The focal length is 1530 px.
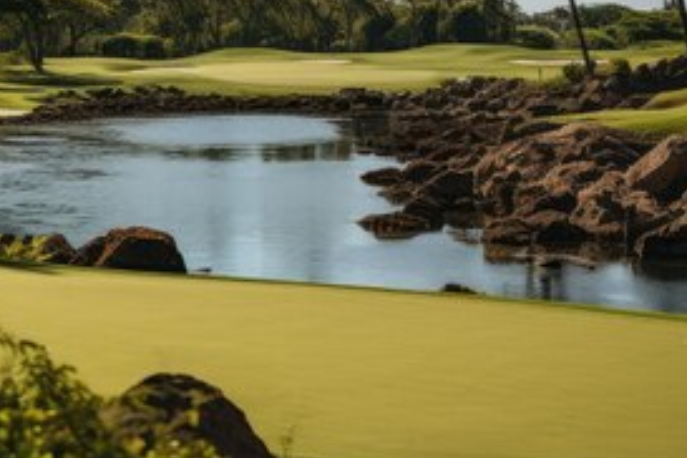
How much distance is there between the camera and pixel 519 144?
47.3m

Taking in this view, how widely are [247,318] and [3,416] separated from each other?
9.31 metres

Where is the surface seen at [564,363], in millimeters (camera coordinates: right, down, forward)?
(1811, 1104, 12987)

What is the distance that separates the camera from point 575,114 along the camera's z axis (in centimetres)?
6609

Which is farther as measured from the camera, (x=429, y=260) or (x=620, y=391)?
(x=429, y=260)

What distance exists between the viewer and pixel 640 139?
49.4 m

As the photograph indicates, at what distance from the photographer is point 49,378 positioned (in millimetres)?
5468

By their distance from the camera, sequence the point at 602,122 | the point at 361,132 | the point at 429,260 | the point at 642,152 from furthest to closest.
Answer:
the point at 361,132 > the point at 602,122 > the point at 642,152 > the point at 429,260

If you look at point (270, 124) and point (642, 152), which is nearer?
point (642, 152)

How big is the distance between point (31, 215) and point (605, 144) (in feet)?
55.6

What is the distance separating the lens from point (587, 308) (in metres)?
16.7

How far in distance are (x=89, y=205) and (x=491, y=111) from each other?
37.1 metres

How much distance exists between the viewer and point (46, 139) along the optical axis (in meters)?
61.7

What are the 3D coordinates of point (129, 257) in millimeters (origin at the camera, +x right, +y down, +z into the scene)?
(-3379, 467, 24020)

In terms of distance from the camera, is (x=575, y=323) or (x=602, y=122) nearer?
(x=575, y=323)

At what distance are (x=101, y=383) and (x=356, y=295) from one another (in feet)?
19.2

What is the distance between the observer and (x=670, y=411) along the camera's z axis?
37.9 feet

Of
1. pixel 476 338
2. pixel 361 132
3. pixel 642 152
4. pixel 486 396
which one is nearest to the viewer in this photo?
pixel 486 396

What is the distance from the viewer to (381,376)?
12.1 meters

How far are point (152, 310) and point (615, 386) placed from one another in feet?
14.3

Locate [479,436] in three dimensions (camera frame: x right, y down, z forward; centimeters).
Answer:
(90, 138, 1047)

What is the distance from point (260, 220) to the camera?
38.9 meters

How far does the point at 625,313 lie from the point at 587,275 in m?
14.9
